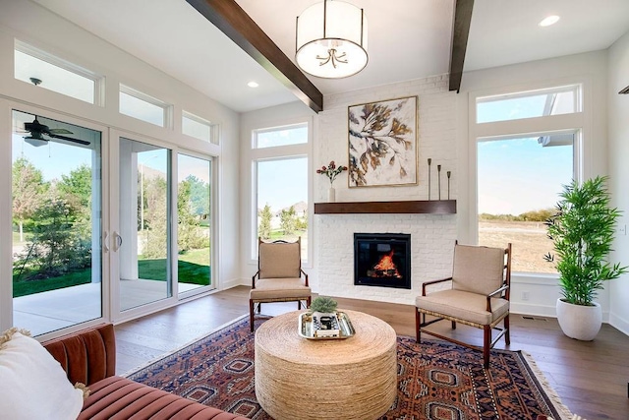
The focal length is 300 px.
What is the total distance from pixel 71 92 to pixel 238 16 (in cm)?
198

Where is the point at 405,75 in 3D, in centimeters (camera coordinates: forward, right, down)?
(414, 125, -186)

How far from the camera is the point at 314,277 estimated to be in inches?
195

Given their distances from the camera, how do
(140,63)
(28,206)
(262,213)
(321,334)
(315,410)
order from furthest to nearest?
(262,213)
(140,63)
(28,206)
(321,334)
(315,410)

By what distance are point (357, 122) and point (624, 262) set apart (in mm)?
3553

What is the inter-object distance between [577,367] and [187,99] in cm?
535

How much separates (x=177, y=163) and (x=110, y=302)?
199 centimetres

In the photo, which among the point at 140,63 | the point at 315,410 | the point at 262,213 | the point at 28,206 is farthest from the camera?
the point at 262,213

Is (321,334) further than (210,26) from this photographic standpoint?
No

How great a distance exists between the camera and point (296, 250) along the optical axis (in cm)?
392

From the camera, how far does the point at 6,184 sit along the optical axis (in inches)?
104

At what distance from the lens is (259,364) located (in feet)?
6.33

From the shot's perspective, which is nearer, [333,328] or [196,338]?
[333,328]

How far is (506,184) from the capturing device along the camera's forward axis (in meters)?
3.96

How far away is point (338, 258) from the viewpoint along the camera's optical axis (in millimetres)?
4703

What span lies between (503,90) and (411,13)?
1858 millimetres

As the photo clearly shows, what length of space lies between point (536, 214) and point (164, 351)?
4496 mm

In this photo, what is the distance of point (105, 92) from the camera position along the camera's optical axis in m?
3.36

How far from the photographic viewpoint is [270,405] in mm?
1830

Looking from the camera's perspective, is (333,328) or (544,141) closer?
(333,328)

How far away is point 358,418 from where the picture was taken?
173cm

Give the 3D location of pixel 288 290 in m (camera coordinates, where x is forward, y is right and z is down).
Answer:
(3.27, -0.28, 0.88)

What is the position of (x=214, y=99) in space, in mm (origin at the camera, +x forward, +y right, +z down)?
(4965, -1649, -1820)
